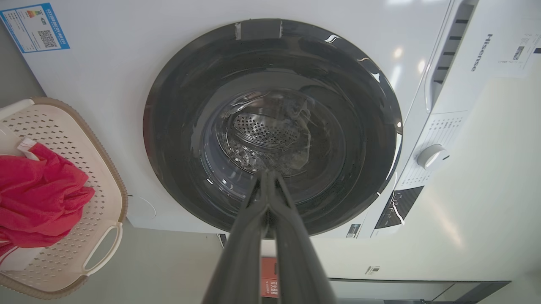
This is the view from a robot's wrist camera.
What's the front-to-back distance from the point at 49,237 to the point at 476,209, relative to the camera?
A. 8.7 in
B. 5.4 in
C. 13.9 in
Answer:
A
How far would I have to move to get from the point at 446,163 to the point at 49,237 in a straight line?
A. 9.3 in
B. 17.2 in
C. 31.9 in
Answer:
C
how far apart the point at 221,112 and the point at 204,257
A. 102.2 in
B. 67.6 in
C. 44.7 in
Answer:
C
What's the camera depth reading for the point at 221,112?
A. 21.7 in
B. 15.2 in
Answer:
B
Estimate how far from the lens the point at 204,257 is.
A. 95.2 in
B. 47.5 in
Answer:
B
Depth to the point at 471,71, please.
A. 115.7 in
B. 26.1 in
C. 54.9 in
D. 12.4 in
Answer:
D
I want to know how far the point at 446,163 is from the camera.
A. 50.5 in
B. 25.2 in
C. 17.8 in
D. 35.7 in
Answer:
C
Estimate the camera's range to the point at 209,45.
A. 11.2 in
B. 32.0 in
C. 54.1 in
D. 19.0 in
Answer:
A
